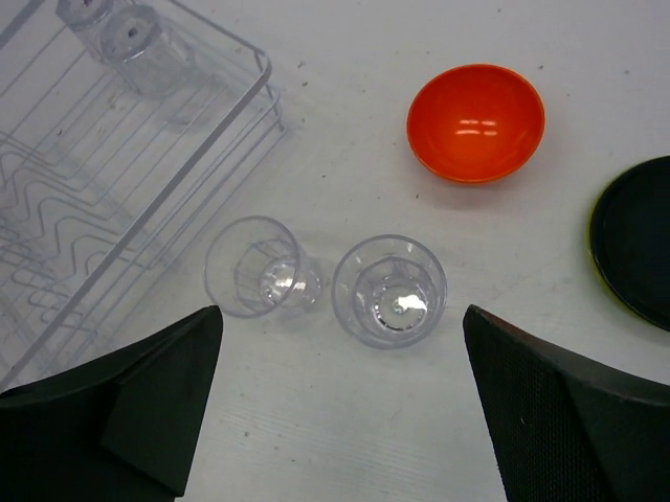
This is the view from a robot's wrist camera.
Distance of the black plate @ <639, 241> from the lens? Round it. Answer in a sentence.
Its depth is about 0.32 m.

Can you measure the point at <345, 352> to the black plate @ <639, 241>? Round it. Tell me briefly.
Estimated: 0.26 m.

Identify whichever of the point at <230, 284> and the point at <497, 482> lies farther from the camera. Tell me briefly.
Probably the point at <230, 284>.

Calculate the distance from the point at <607, 55> to the point at <497, 482>. Round it. Tell me briefly.
Roughly 0.40 m.

How far into the scene is the point at <392, 103>, counting from the camera? Round it. Answer in a sentence.
I'd estimate 0.43 m.

Is the point at <63, 389> nearer the camera than the point at <551, 18>, or is it the reverse? Answer in a sentence.
The nearer one is the point at <63, 389>.

does the point at <607, 55> exceed 0.27 m in distance from the camera
yes

How far is the point at <63, 389> located from the point at <230, 284>? Round it. Tell me briefly.
Roughly 0.34 m.

